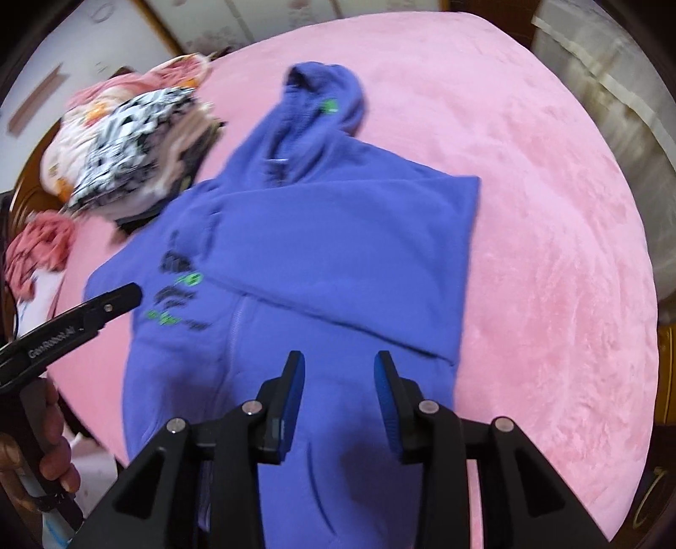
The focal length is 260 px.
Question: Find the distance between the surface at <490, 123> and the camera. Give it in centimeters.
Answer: 28.3 centimeters

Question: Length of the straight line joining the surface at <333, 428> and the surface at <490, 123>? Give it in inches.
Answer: 17.9 inches

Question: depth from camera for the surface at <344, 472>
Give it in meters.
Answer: 0.199 meters

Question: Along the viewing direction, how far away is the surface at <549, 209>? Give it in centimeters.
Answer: 22.2 centimeters

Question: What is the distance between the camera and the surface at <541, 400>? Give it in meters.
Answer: 0.174 meters

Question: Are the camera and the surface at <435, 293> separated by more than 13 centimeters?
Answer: yes

